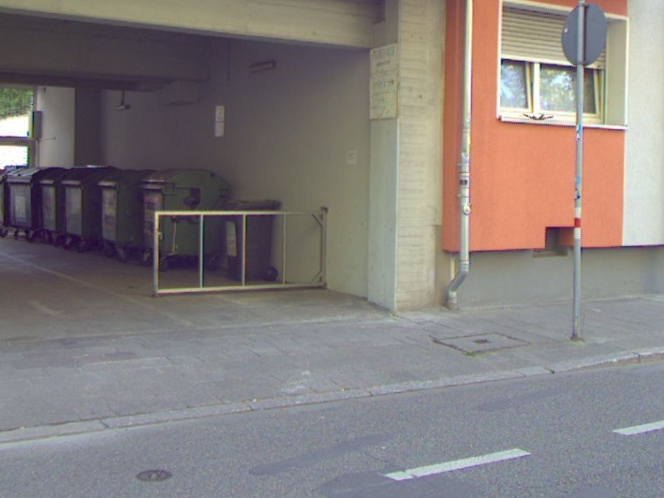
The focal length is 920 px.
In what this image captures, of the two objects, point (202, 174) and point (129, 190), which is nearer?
point (202, 174)

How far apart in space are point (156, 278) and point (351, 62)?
352cm

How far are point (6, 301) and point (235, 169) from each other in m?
4.97

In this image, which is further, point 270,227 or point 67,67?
point 67,67

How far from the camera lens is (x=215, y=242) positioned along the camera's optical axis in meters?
14.2

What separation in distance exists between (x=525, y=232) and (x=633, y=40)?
2931 mm

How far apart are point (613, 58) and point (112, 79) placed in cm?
869

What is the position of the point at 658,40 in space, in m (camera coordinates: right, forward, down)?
(4.23, 11.98, -2.60)

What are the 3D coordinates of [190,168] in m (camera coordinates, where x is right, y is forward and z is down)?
(-2.04, 13.14, -1.13)

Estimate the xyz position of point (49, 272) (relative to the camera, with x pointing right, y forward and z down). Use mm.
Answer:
(-3605, 11639, 294)

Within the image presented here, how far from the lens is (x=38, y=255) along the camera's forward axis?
1399 centimetres

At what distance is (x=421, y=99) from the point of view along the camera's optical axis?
10189 millimetres

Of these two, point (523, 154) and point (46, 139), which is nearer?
point (523, 154)

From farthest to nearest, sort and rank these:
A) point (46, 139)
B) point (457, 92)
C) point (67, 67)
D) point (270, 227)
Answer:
point (46, 139), point (67, 67), point (270, 227), point (457, 92)

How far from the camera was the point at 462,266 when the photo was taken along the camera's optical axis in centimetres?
1059

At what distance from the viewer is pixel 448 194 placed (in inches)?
405

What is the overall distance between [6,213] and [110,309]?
1134 cm

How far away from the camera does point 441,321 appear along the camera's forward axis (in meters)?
9.41

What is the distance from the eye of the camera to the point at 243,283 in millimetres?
11292

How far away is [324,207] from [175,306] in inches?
113

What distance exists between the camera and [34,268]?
1233 centimetres

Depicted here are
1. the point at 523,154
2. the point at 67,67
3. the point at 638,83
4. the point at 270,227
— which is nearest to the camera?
the point at 523,154

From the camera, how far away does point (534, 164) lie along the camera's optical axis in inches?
431
